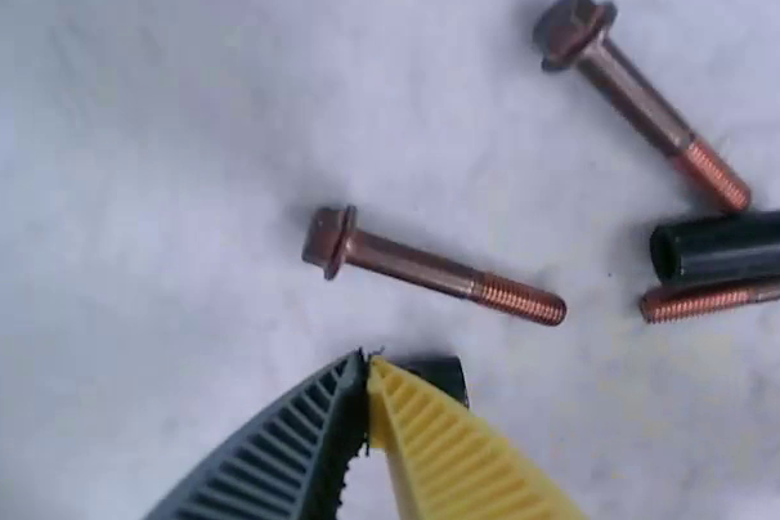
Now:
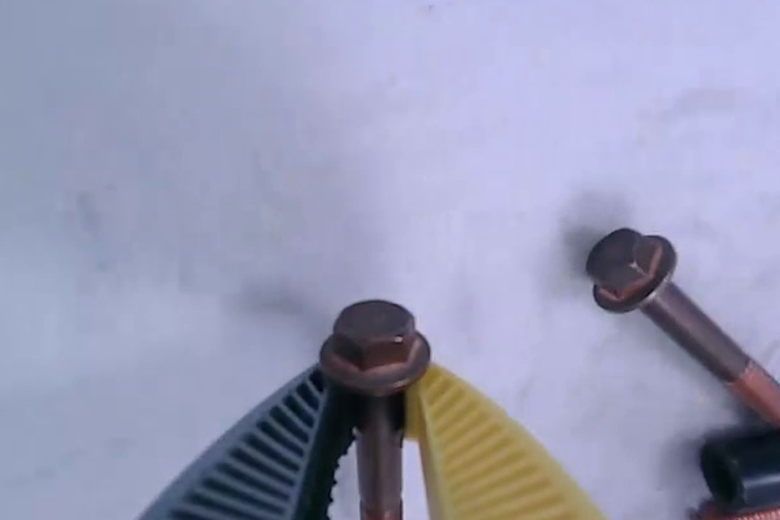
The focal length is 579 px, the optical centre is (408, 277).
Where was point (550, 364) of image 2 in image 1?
[499, 144]
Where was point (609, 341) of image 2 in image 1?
[560, 120]
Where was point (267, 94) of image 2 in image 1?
out of view
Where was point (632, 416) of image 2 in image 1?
[582, 200]
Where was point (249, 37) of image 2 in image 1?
out of view
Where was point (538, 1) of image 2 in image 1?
out of view
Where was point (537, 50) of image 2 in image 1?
out of view
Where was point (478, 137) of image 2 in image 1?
out of view
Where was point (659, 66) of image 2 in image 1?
out of view
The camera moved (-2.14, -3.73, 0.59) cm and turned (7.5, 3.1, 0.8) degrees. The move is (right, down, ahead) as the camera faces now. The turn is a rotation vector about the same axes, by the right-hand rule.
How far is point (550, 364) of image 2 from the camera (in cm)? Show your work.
Match in image 1: (499, 144)
Lens distortion: small
With the camera's turn undone = (499, 144) rotated by (-7.5, -3.1, -0.8) degrees = (464, 222)
Disparity in y = 222 − 364 = -142 px
Pixels from centre = 222 − 277 = -55 px
Depth = (focal length × move down − pixels from centre × move ahead) ÷ disparity = (579 × (-3.73) − (-55) × 0.59) ÷ (-142) = (-2159.67 − (-32.45)) ÷ (-142) = -2127.22 ÷ (-142) = 15.0 cm
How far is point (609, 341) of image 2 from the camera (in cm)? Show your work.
Match in image 1: (560, 120)
Lens distortion: small
With the camera's turn undone = (560, 120) rotated by (-7.5, -3.1, -0.8) degrees = (522, 199)
Disparity in y = 199 − 341 = -142 px
Pixels from centre = 199 − 277 = -78 px
Depth = (focal length × move down − pixels from centre × move ahead) ÷ disparity = (579 × (-3.73) − (-78) × 0.59) ÷ (-142) = (-2159.67 − (-46.02)) ÷ (-142) = -2113.65 ÷ (-142) = 14.9 cm
